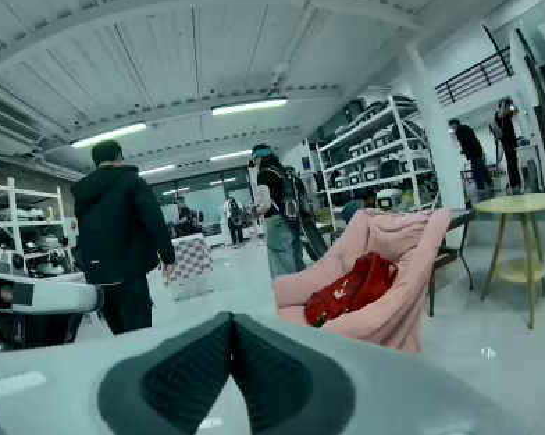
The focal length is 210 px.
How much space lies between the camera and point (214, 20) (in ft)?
5.22

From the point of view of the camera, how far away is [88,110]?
2092 millimetres

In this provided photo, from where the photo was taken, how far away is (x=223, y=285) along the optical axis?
300.7cm

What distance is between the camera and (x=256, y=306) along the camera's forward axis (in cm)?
221.4

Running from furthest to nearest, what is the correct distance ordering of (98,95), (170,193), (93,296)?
1. (170,193)
2. (98,95)
3. (93,296)

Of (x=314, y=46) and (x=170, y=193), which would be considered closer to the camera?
(x=314, y=46)

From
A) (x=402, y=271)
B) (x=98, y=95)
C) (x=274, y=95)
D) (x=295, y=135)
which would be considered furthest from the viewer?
(x=295, y=135)

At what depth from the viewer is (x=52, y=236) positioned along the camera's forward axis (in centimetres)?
209.2

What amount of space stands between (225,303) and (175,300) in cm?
83.0

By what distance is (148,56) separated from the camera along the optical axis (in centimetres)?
172.4

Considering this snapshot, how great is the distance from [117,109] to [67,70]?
1.10m

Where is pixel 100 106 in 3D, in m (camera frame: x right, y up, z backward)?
(-2.386, 1.626, -2.154)

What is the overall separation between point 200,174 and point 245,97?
223.9 centimetres

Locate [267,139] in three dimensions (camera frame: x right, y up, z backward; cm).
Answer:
(-8.2, 193.4, -507.7)

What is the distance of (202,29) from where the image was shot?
5.452 ft

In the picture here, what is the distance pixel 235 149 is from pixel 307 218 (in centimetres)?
357.3

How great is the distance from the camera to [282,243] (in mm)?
1927

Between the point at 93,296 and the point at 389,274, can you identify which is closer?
the point at 93,296

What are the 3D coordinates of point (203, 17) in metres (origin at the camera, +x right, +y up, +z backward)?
(-0.576, 1.981, -1.508)

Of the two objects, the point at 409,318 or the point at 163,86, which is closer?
the point at 409,318

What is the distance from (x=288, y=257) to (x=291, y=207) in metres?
0.47

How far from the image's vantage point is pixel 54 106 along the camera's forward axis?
1648 millimetres

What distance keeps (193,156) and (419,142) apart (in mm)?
4362
